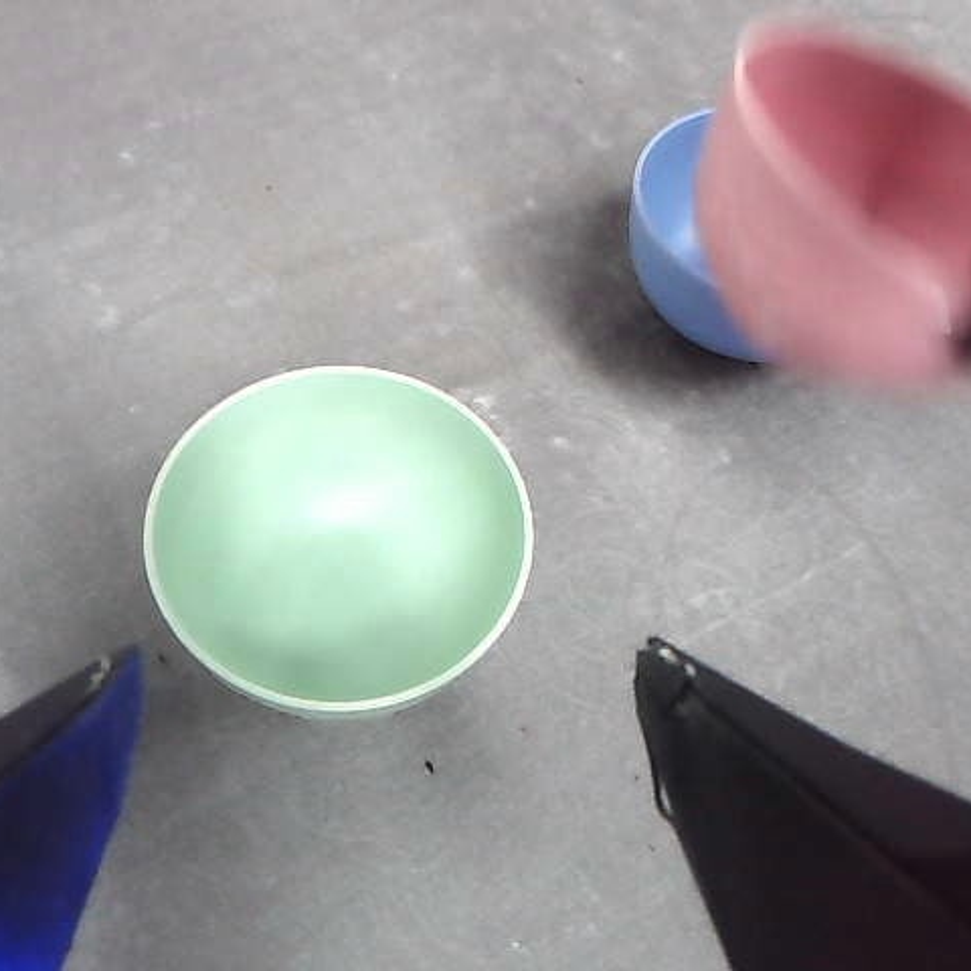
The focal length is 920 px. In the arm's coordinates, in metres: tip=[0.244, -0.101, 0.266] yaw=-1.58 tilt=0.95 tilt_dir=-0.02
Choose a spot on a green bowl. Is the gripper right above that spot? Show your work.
Green bowl: pixel (338, 531)
Spot straight below the gripper: (384, 943)
Offset right in the image ≈ -0.022 m
Offset up in the image ≈ 0.172 m
Image right, in the arm's axes = (cos(yaw), sin(yaw)) = (cos(-1.58), sin(-1.58)) = (-0.009, -1.000)
Image up, in the arm's axes = (-sin(yaw), cos(yaw)) = (1.000, -0.009)
Move = offset right × image right + offset up × image up = -0.022 × (-0.009, -1.000) + 0.172 × (1.000, -0.009) = (0.172, 0.020) m
New position = tip + move = (0.244, -0.101) + (0.172, 0.020) = (0.416, -0.081) m
Distance to move = √(0.172² + 0.020²) = 0.173 m
Lined up (within 0.02 m)? 0.173 ≥ 0.02, so no
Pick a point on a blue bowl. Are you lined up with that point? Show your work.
Blue bowl: pixel (670, 263)
Spot straight below the gripper: (384, 943)
Offset right in the image ≈ 0.137 m
Offset up in the image ≈ 0.286 m
Image right, in the arm's axes = (cos(yaw), sin(yaw)) = (cos(-1.58), sin(-1.58)) = (-0.009, -1.000)
Image up, in the arm's axes = (-sin(yaw), cos(yaw)) = (1.000, -0.009)
Move = offset right × image right + offset up × image up = 0.137 × (-0.009, -1.000) + 0.286 × (1.000, -0.009) = (0.285, -0.140) m
New position = tip + move = (0.244, -0.101) + (0.285, -0.140) = (0.529, -0.241) m
Distance to move = √(0.285² + (-0.140)²) = 0.318 m
Lined up (within 0.02 m)? 0.318 ≥ 0.02, so no
